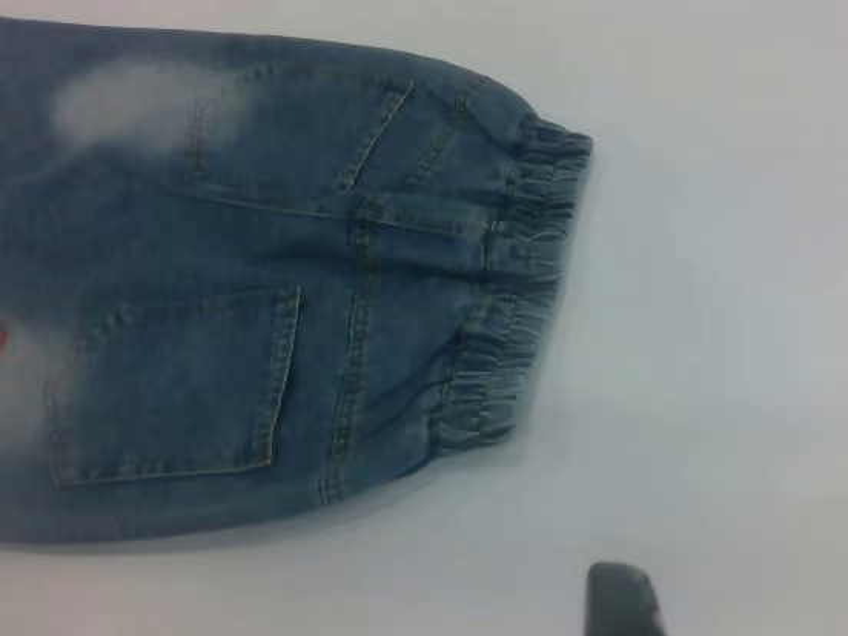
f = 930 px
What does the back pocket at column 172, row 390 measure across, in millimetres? Probably around 134 mm.
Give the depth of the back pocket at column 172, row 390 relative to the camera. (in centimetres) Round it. 51 cm from the camera.
